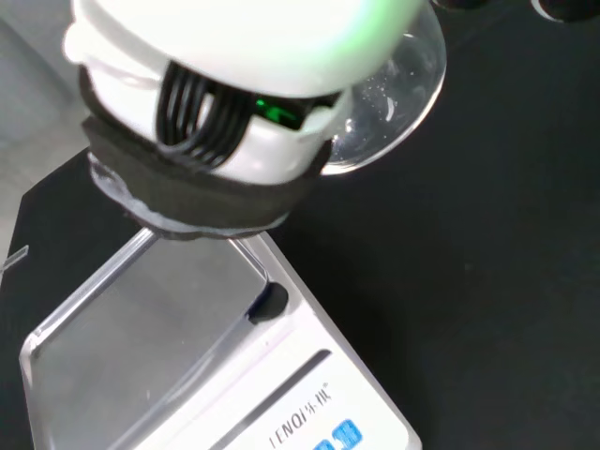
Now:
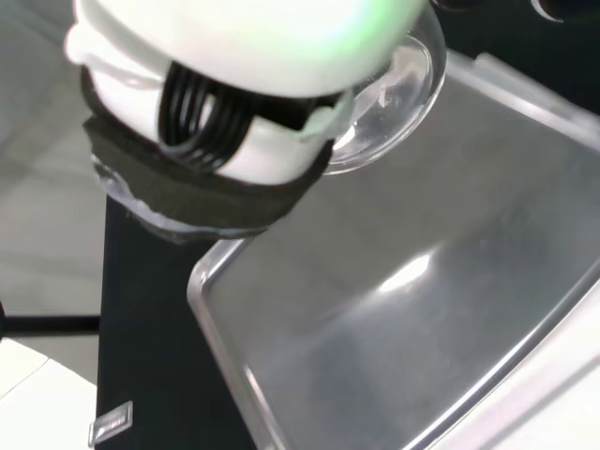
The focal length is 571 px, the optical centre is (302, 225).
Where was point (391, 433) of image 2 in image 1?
[113, 434]
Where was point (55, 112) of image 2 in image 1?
out of view
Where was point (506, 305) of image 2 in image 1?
[189, 354]
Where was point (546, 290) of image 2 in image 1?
[208, 344]
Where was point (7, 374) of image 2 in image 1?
out of view
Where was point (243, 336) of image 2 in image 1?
[49, 381]
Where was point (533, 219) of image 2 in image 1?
[215, 304]
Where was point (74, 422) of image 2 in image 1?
out of view
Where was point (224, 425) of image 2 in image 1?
out of view
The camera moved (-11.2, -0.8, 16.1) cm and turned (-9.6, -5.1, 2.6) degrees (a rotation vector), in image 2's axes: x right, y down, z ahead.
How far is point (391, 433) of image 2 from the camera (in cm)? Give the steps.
In image 1: (113, 434)
Lens distortion: small
With the camera's turn undone = (113, 434) rotated by (9.6, 5.1, -2.6) degrees = (182, 334)
Shift in x = 182 − 391 = -209 px
Pixels from centre = 182 − 302 = -120 px
Depth = (focal length × move right − pixels from centre × move ahead) / shift = (571 × (-11.2) − (-120) × 16.1) / (-209) = (-6395.2 − (-1932)) / (-209) = -4463.2 / (-209) = 21.4 cm
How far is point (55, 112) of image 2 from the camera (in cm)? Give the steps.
In image 1: out of view, so can't triangulate
Estimated depth ≈ 110.5 cm
